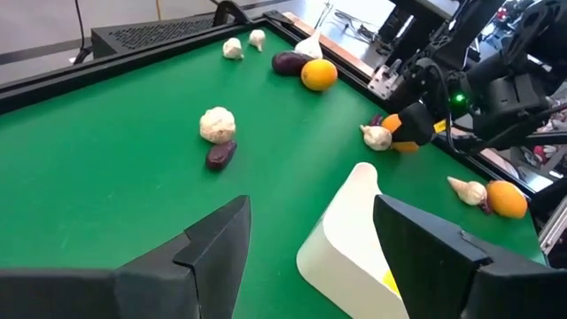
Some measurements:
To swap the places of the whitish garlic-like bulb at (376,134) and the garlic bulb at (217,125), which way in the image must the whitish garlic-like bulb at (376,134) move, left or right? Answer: Left.
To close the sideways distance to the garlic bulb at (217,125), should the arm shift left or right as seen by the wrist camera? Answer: Left.
